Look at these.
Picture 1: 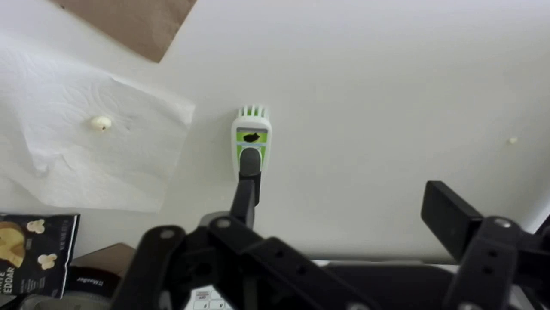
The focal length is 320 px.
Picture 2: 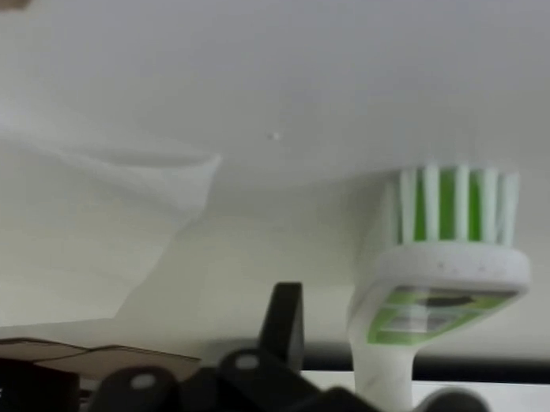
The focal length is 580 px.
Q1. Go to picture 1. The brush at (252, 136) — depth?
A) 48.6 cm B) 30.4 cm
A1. B

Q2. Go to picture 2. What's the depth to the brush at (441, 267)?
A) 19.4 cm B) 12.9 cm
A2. B

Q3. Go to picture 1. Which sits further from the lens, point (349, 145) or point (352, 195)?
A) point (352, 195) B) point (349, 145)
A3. A

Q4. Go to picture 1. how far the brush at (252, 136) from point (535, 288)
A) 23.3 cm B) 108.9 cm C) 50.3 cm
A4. A

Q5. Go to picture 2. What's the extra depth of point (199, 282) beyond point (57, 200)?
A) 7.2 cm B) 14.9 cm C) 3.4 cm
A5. A

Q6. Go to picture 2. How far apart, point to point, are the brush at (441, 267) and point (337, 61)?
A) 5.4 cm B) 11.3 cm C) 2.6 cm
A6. A

